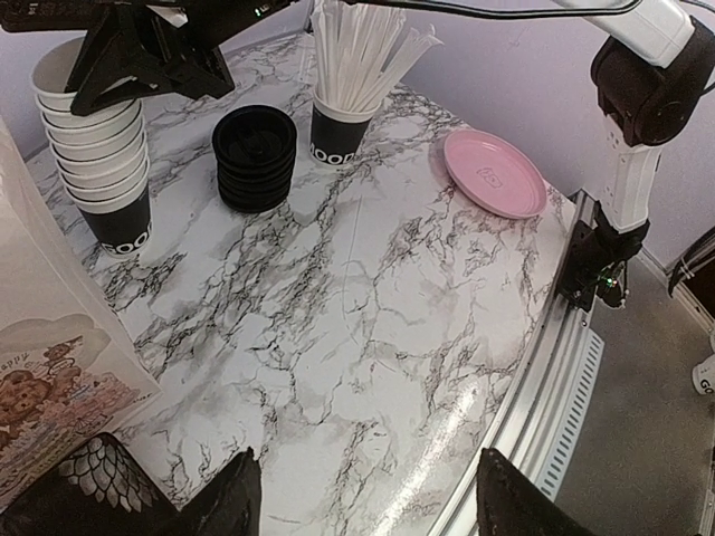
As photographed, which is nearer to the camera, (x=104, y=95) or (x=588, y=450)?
(x=104, y=95)

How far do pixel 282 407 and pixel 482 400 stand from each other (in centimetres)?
21.7

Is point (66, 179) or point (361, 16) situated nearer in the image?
point (66, 179)

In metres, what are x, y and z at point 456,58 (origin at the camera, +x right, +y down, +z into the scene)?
(0.190, -0.448, 0.675)

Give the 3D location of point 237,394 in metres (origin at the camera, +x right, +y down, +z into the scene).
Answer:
(-0.120, 0.112, 0.331)

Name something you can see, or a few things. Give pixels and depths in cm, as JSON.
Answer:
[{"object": "pink plate", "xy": [494, 170], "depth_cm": 61.0}, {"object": "white paper bag", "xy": [45, 336], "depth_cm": 14.7}]

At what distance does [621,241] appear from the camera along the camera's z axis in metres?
0.448

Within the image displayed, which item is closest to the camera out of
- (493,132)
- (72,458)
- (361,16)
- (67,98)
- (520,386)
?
(67,98)

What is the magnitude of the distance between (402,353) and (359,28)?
0.373m

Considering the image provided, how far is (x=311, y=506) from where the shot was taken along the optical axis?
0.296 m

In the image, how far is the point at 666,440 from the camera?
43.1 cm

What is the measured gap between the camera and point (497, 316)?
45.7 cm

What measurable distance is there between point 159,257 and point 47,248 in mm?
260

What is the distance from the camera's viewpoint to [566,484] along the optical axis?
0.364 meters

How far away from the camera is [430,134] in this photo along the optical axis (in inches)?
24.56

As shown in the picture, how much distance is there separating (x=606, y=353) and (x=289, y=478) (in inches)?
18.61

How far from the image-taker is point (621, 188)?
0.357 metres

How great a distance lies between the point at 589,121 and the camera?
0.598m
